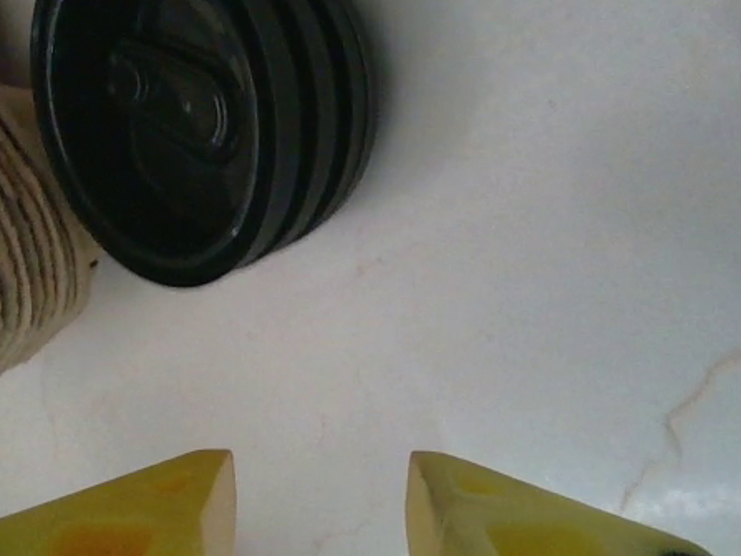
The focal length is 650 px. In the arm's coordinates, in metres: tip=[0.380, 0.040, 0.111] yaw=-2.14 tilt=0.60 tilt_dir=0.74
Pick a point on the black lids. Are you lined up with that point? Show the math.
Black lids: pixel (199, 98)
Spot straight below the gripper: (525, 279)
Error right in the image ≈ -0.078 m
Error up in the image ≈ 0.045 m
Image right, in the arm's axes = (cos(yaw), sin(yaw)) = (cos(-2.14), sin(-2.14)) = (-0.539, -0.842)
Image up, in the arm's axes = (-sin(yaw), cos(yaw)) = (0.842, -0.539)
Move = error right * image right + error up * image up = -0.078 * (-0.539, -0.842) + 0.045 * (0.842, -0.539) = (0.080, 0.041) m
Target = tip + move = (0.380, 0.040) + (0.080, 0.041) = (0.460, 0.081) m
Length of the move = sqrt(0.080^2 + 0.041^2) = 0.090 m
Lined up (within 0.02 m)? 0.090 >= 0.02, so no
